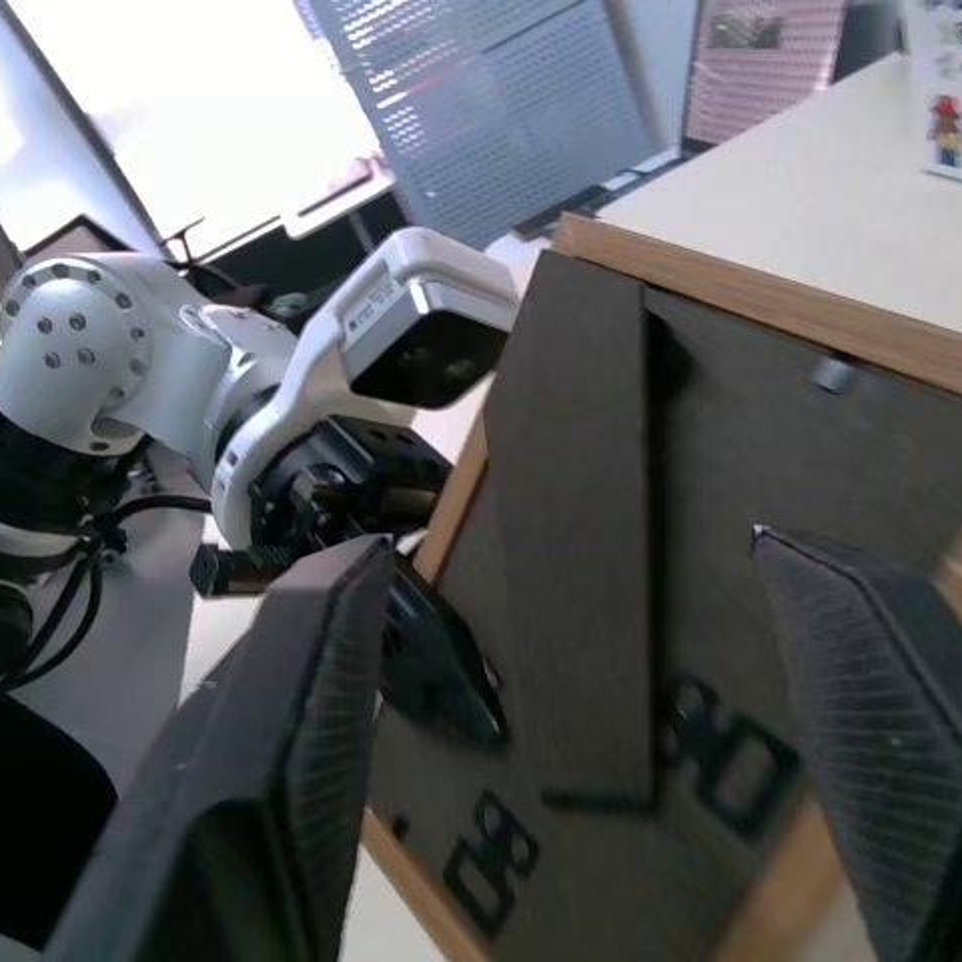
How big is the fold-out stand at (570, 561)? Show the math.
Actual span ~ 12.7 cm
Opposite edges: (564, 257), (575, 804)
Apparent span = sqrt((575 - 564)**2 + (804 - 257)**2) = 547 px
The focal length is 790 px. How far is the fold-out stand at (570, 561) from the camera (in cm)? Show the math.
Distance from the camera = focal length * actual span / apparent span = 790 * 12.7 / 547 = 18.3 cm
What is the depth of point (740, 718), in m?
0.15
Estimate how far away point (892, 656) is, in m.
0.07
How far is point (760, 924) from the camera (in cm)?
14.2
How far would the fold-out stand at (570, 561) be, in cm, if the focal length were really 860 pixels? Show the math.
Distance from the camera = focal length * actual span / apparent span = 860 * 12.7 / 547 = 20.0 cm
